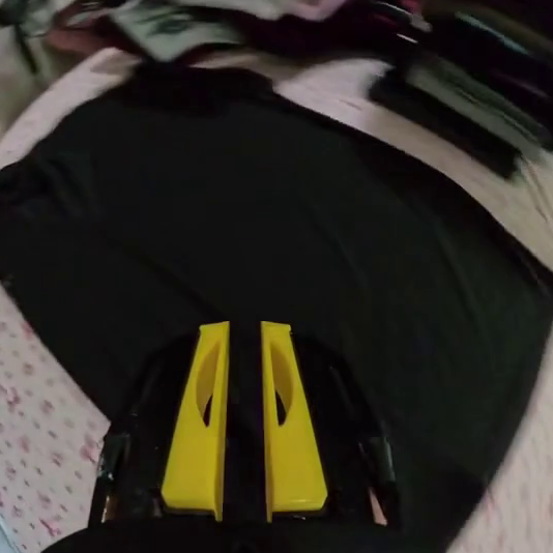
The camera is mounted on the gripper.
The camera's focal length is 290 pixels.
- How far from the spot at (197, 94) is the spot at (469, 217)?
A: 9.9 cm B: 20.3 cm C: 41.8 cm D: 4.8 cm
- C: 41.8 cm
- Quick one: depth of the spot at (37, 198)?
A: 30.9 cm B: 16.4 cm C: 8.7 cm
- A: 30.9 cm
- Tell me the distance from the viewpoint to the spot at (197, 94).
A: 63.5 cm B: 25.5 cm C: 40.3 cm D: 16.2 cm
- C: 40.3 cm
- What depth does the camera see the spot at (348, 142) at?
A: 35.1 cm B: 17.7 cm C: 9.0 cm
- A: 35.1 cm
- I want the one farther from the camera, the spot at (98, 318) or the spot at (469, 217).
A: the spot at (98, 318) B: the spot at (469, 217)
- B: the spot at (469, 217)
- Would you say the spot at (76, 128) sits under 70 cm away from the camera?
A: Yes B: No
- A: Yes
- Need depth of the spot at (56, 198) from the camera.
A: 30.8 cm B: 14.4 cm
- A: 30.8 cm
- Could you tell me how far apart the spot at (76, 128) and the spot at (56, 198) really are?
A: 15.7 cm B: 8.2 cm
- A: 15.7 cm
